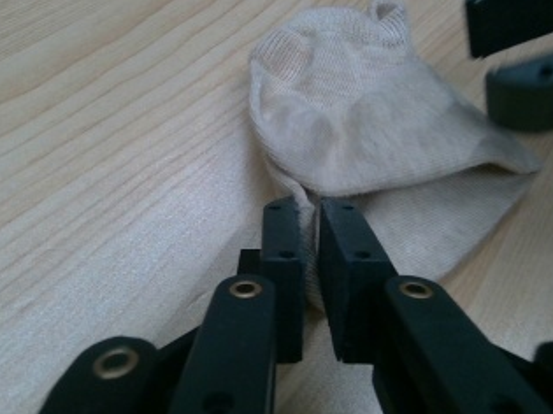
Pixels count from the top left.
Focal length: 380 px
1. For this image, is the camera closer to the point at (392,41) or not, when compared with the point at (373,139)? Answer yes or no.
no
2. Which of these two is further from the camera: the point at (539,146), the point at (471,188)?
the point at (539,146)
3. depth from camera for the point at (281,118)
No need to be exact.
11 cm
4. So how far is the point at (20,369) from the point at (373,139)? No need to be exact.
11 cm
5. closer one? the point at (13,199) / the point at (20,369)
the point at (20,369)
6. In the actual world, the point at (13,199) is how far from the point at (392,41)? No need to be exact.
13 cm
